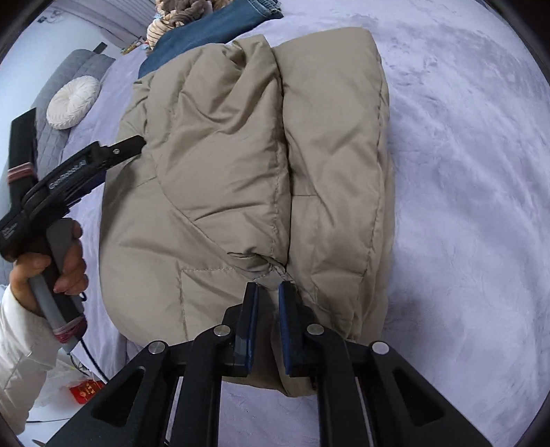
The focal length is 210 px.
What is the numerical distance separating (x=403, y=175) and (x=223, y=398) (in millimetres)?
279

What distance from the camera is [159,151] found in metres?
0.16

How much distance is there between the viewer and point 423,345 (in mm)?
115

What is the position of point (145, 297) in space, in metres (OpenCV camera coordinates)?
(-0.100, 0.055, 0.136)

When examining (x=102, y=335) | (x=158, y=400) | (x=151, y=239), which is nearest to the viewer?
(x=158, y=400)

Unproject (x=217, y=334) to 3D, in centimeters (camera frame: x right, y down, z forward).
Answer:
(-2.1, 4.1, 6.9)

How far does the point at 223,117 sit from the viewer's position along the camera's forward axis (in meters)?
0.14

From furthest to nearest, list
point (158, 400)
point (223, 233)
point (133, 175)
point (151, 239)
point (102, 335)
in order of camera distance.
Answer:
point (102, 335) → point (133, 175) → point (151, 239) → point (223, 233) → point (158, 400)

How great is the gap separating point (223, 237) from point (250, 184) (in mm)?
35

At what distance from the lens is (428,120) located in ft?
0.49

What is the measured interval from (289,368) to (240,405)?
173 mm

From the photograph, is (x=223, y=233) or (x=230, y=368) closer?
(x=230, y=368)

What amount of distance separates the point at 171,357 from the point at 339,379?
58mm

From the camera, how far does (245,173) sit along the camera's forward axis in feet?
0.41

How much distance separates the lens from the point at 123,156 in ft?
0.49

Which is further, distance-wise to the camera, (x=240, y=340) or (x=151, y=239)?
(x=151, y=239)

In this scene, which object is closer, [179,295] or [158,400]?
[158,400]

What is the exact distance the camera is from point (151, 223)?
15.1 centimetres

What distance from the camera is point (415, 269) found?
0.14 metres

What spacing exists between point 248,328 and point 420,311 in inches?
5.28

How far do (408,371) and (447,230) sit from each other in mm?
135

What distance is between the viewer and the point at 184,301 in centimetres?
12.7

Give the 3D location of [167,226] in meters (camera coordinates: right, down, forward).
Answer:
(-0.079, 0.001, 0.145)
